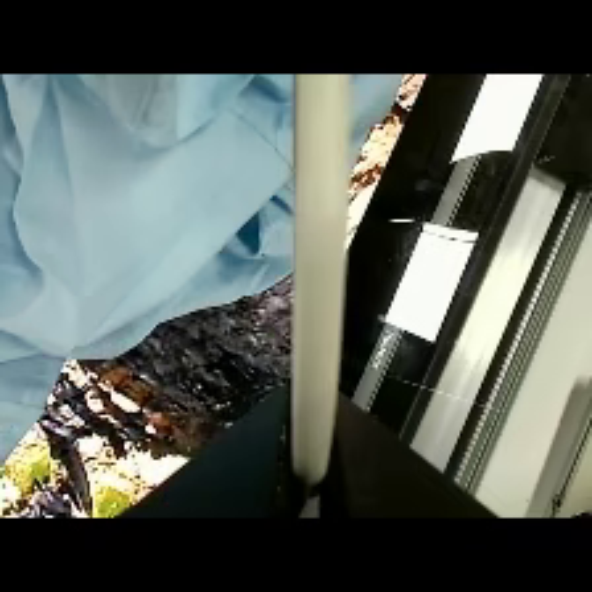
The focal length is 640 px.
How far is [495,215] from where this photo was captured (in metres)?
0.361

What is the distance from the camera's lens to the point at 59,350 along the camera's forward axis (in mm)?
273

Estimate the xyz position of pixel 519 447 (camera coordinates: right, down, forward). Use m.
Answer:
(0.134, 0.081, 0.356)

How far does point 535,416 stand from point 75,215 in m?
0.268

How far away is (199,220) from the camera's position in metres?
0.274

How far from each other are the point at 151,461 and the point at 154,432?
18mm

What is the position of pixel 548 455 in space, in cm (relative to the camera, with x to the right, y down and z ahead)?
(15.1, 8.6, 35.7)

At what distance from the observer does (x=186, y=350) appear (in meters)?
0.402

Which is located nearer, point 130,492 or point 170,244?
point 170,244

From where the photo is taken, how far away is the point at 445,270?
35.8 centimetres

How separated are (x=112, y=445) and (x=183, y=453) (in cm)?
4.5

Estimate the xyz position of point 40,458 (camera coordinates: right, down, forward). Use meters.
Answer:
(-0.145, 0.094, 0.386)

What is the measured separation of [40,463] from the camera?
386mm

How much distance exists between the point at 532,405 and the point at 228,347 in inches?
7.18

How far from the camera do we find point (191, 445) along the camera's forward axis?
40.6 centimetres

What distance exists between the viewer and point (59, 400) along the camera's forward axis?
38.9cm

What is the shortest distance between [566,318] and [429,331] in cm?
8.1

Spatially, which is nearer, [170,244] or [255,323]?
[170,244]

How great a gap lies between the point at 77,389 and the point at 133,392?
3.4cm

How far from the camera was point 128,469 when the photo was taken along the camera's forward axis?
398mm
